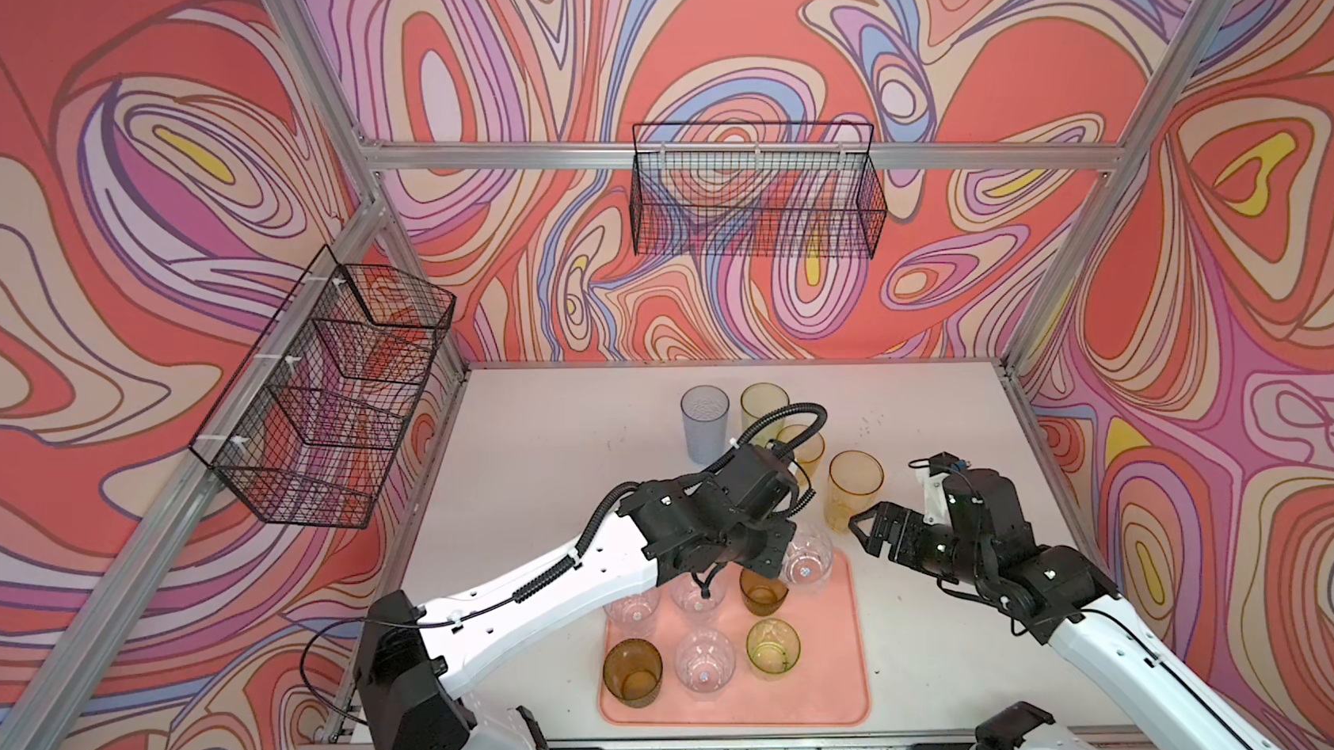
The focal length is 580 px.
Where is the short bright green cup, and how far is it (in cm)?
(773, 647), 85.0 cm
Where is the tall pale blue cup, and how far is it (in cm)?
(704, 408), 104.4 cm
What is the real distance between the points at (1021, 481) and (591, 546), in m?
0.870
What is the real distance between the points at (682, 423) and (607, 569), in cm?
55.3
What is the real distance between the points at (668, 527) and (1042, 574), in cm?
34.7
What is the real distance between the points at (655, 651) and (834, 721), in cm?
26.8
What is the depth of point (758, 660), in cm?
84.2
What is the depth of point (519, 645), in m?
0.456
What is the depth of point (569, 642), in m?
0.874
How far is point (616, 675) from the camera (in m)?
0.759
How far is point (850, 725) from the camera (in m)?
0.790
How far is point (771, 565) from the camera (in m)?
0.642
